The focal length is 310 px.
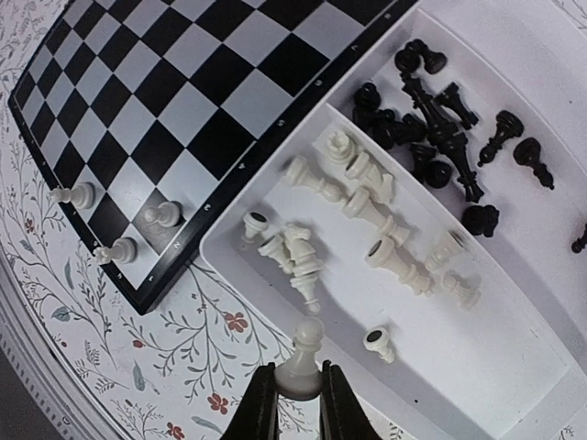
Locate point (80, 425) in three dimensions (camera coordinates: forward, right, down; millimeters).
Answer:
(232, -234, 226)

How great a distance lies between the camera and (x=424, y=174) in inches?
6.55

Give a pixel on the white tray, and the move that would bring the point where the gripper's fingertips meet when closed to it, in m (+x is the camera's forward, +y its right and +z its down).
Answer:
(495, 348), offset (0.072, 0.132, 0.034)

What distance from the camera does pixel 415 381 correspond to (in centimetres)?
17.6

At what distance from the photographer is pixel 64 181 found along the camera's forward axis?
0.199 metres

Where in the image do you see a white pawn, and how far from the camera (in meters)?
[305, 347], 0.082 meters

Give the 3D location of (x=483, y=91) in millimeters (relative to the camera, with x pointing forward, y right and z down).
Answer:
(158, 116, -78)

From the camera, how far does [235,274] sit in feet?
0.550

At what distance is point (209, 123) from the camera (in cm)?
17.7

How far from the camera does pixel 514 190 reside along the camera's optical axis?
0.161 m

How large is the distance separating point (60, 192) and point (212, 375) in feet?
0.541

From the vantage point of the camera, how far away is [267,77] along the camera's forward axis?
17.0 centimetres

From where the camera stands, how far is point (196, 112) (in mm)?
178

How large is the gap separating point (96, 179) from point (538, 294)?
0.316 metres

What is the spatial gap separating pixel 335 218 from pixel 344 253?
21 mm

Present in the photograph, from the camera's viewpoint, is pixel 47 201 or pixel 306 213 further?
pixel 47 201

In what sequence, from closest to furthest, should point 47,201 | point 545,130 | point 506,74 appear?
point 545,130
point 506,74
point 47,201

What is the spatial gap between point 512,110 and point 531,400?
0.679ft

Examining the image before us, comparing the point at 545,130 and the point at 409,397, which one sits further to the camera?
the point at 409,397
